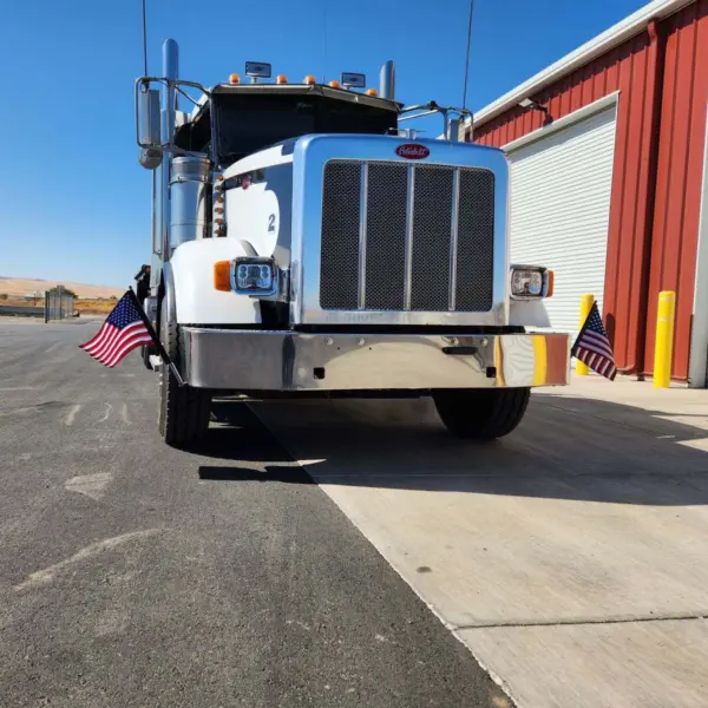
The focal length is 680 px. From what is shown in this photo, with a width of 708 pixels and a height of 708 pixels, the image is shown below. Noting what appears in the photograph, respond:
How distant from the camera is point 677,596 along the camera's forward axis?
2.73 meters

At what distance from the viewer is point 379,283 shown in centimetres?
454

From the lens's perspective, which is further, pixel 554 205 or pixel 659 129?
pixel 554 205

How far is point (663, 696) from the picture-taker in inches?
80.0

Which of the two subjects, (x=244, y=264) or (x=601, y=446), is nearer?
(x=244, y=264)

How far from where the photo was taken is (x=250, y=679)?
2057mm

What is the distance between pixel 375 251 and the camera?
450 cm

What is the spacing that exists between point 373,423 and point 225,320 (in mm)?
2522

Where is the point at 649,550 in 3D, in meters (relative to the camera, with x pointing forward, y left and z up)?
(3.25, -1.41, -0.94)

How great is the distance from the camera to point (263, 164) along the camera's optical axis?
5.04 meters

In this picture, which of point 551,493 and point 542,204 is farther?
point 542,204

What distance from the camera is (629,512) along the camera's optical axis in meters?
3.83

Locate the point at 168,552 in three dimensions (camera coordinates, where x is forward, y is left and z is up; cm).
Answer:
(303, 83, -89)

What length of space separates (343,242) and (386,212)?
348 millimetres

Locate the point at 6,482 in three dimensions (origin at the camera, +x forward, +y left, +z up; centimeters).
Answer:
(410, 210, -77)

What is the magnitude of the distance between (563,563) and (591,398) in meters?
6.01

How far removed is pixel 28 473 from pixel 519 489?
3.11 m

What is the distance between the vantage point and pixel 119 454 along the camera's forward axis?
4.86m

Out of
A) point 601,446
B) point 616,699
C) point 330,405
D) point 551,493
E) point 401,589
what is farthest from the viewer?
point 330,405

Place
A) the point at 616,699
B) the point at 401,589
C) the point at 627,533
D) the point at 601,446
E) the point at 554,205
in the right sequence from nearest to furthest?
the point at 616,699 → the point at 401,589 → the point at 627,533 → the point at 601,446 → the point at 554,205

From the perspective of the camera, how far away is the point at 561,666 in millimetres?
2172

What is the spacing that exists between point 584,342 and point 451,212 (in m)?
1.79

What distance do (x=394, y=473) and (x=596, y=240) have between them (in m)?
8.78
